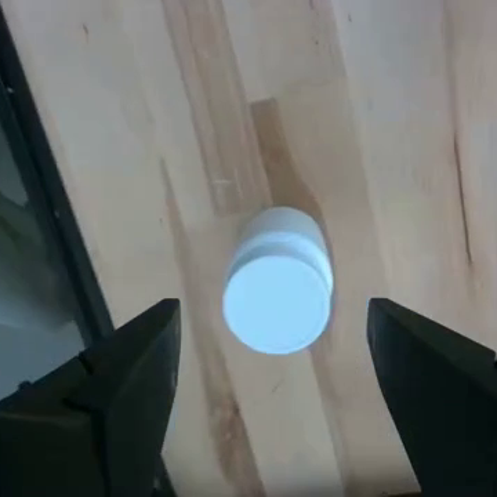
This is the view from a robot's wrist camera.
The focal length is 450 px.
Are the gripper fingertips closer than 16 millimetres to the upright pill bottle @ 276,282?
no

